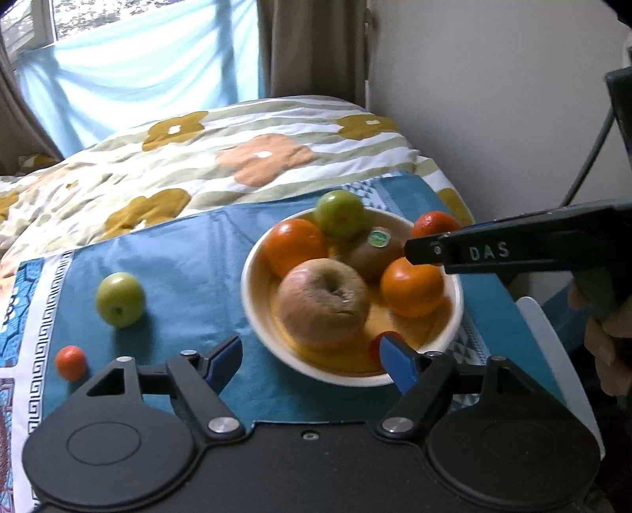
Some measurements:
(1) To place a cup beside the green apple located at column 339, row 213 on the side away from the small orange fruit located at column 71, row 361, should it go left or right of the green apple located at column 339, row 213 in the image?
Solution: right
(2) If the gripper drifted off the small orange fruit located at column 71, row 361 and ended up over the green apple located at column 339, row 213, which way did it drift, left or right?
Solution: right
(3) If the image is read out row by row starting from the top, is the brown apple located at column 322, row 302 reached after the green apple located at column 339, row 213?
Solution: yes
(4) Scanning the photo from its left edge to its right, does the centre come before or after the blue cloth located at column 189, row 268?
Solution: after
